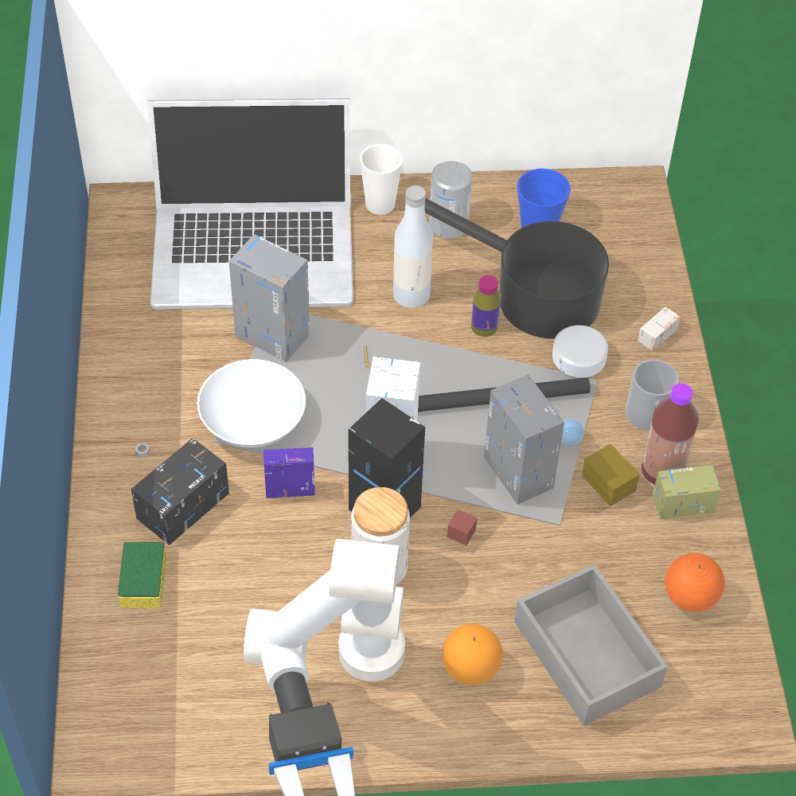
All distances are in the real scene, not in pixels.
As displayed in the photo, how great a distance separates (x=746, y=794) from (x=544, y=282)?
113.2 centimetres

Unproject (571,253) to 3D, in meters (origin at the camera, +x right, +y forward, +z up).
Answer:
(0.284, 2.765, 0.236)

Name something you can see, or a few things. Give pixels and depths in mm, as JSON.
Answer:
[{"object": "box", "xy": [289, 472], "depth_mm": 2449}, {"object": "sponge", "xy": [142, 575], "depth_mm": 2367}]

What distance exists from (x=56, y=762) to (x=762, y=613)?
99.3cm

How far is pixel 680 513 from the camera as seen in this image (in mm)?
2482

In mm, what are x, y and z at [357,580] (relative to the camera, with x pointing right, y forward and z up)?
(-48, 1976, -213)

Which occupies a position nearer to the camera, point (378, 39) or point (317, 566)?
point (317, 566)

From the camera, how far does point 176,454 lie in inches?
96.33

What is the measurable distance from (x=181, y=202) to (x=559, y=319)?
2.202 ft

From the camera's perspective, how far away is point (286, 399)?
258.6cm

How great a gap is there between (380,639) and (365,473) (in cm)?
24.5

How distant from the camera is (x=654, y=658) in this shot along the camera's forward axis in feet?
7.502

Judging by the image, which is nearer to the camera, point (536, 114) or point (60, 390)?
point (60, 390)

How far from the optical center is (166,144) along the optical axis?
276.5cm

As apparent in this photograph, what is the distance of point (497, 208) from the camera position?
2872mm

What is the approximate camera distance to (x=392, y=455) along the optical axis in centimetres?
230.1

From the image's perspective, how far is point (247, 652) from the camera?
2179mm

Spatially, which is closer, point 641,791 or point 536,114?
point 536,114
